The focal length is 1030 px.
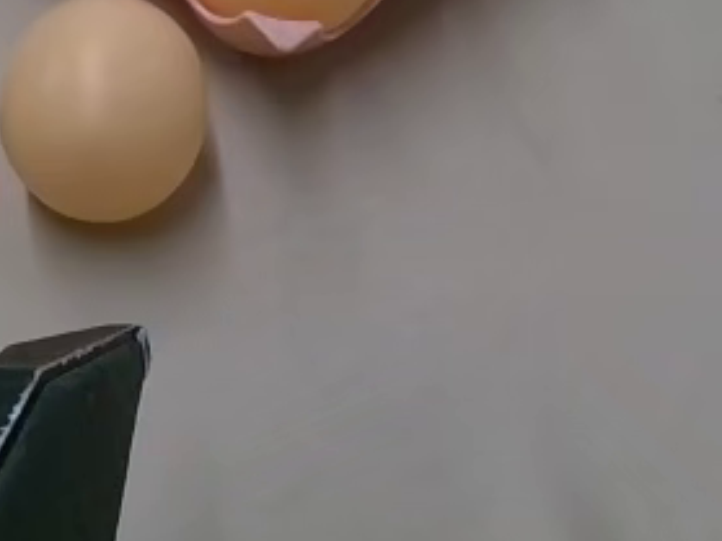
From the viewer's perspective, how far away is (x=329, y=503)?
7.40 inches

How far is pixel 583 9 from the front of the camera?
28.4 centimetres

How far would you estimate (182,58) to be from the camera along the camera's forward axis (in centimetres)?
20.5

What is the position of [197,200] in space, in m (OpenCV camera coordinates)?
(-0.035, -0.015, 0.219)

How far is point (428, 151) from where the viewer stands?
24.1cm

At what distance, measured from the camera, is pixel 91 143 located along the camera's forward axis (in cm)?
18.8

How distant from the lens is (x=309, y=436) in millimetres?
194

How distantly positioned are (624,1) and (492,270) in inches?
4.36

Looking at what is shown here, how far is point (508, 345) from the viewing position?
21.6cm

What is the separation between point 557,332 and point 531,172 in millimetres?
44

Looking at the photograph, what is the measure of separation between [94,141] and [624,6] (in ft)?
0.549

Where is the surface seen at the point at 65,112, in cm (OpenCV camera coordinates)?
(-5.4, -2.9, 18.9)

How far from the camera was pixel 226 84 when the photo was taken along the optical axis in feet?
0.789

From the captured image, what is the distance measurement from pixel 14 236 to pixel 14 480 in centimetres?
14.7

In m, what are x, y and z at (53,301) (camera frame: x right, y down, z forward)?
(-0.059, 0.006, 0.199)

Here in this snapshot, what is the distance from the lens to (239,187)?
0.733ft
